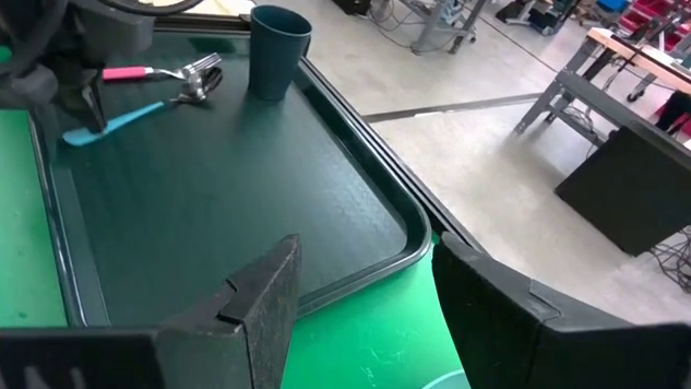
### What is the depth separation between point (x=147, y=39) and point (x=406, y=151), the farther of the two (centimetres)? Round it. Number only.
187

### Estimate how far from the lens point (x=680, y=292) is. (in centimetres) Round it. Number only.
208

### So which is further, point (x=377, y=318) or point (x=468, y=105)?
point (x=468, y=105)

### camera to point (x=105, y=40) distance pls
(in centimetres) Round it. Number only.
29

